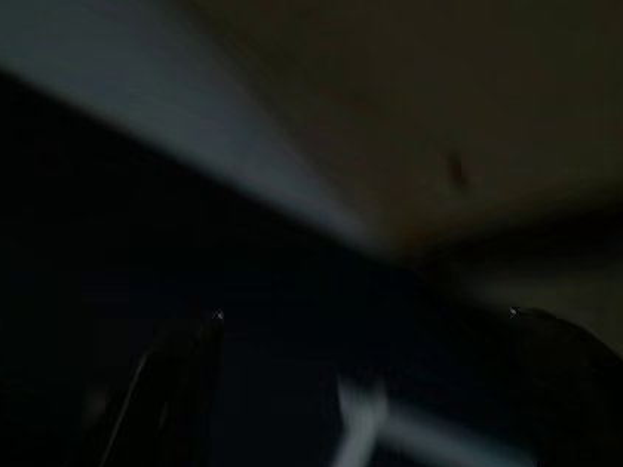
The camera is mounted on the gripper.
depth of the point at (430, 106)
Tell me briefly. I'd estimate 82.6 cm.
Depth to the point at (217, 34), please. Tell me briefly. Approximately 80.2 cm.
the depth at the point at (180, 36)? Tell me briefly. Looks like 79.3 cm.
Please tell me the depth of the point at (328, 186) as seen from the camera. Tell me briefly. It's 78.4 cm away.
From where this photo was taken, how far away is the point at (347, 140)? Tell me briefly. Maybe 80.1 cm.
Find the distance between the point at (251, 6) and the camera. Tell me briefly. About 81.5 cm from the camera.
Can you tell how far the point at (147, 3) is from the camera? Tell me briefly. Depth: 79.4 cm.
